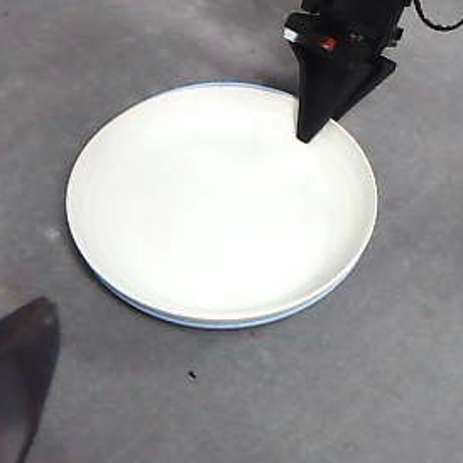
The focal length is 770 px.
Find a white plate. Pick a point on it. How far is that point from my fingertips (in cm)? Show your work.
Where the fingertips would meet: at (351, 315), depth ≈ 12.3 cm
White plate: at (218, 222), depth ≈ 52.2 cm
Ahead = object depth - fingertip depth = 52.2 - 12.3 = 39.9 cm
Right of the fingertips ≈ -8.7 cm
Down from the fingertips ≈ 3.3 cm
Total distance = √(ahead² + right² + down²) = √(39.9² + (-8.7)² + 3.3²) = 41.0 cm
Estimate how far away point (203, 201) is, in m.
0.53
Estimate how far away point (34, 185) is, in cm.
53.1
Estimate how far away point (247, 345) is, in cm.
47.4
